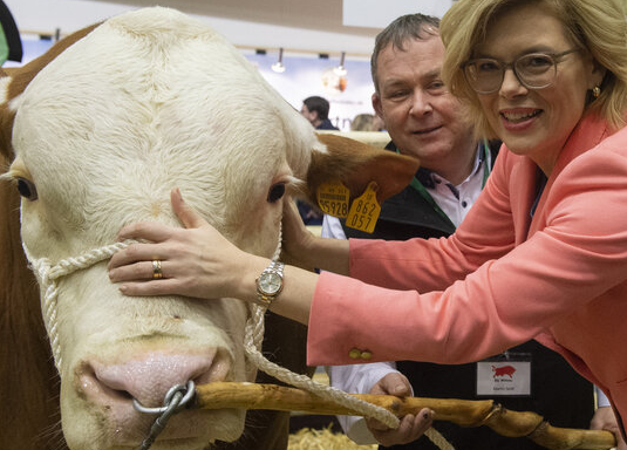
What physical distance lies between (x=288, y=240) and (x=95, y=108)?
0.75 meters

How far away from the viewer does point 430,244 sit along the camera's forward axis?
2288 millimetres

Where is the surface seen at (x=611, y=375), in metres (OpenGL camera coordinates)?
(0.67, -0.34, -1.69)

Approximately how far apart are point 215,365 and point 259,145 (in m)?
0.54

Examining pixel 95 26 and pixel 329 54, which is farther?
pixel 329 54

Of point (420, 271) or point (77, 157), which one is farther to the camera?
point (420, 271)

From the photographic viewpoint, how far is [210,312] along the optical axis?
1.49 meters

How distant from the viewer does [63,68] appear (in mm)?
1766

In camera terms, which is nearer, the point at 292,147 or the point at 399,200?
the point at 292,147

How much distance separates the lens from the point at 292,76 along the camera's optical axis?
6.41 metres

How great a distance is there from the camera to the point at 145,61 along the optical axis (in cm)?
174

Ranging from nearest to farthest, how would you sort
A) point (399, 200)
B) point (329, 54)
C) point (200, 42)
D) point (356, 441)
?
1. point (200, 42)
2. point (356, 441)
3. point (399, 200)
4. point (329, 54)

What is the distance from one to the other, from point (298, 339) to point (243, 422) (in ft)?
3.14

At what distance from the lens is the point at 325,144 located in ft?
7.14

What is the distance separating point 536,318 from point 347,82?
527 cm

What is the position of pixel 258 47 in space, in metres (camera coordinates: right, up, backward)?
(-0.47, 1.51, -6.37)

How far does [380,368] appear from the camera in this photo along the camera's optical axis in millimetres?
2401

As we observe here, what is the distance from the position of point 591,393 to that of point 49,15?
4.75 meters

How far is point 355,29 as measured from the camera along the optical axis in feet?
21.9

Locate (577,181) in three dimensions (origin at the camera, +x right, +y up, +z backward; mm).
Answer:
(531, 89, -1515)

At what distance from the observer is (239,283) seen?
4.75ft

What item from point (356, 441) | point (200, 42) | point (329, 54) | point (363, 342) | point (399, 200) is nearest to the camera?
point (363, 342)

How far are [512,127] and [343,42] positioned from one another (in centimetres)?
506
